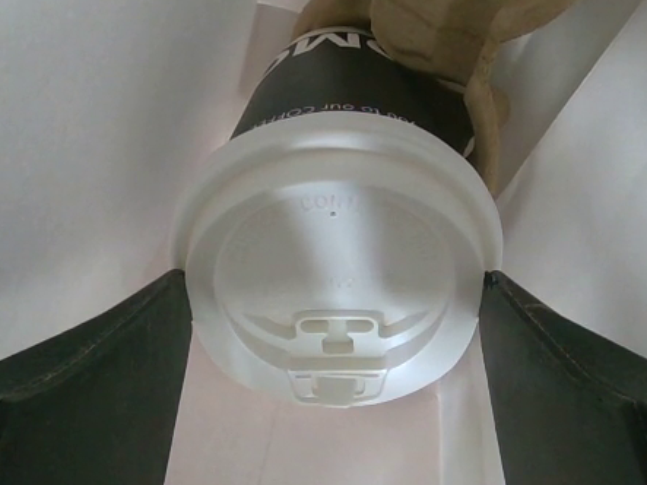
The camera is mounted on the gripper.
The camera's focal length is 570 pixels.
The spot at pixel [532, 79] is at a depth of 9 in.
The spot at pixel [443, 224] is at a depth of 5 in.
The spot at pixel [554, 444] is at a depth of 4 in.
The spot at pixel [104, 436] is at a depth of 4 in.
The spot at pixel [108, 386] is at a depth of 4 in.
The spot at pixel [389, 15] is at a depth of 6 in.
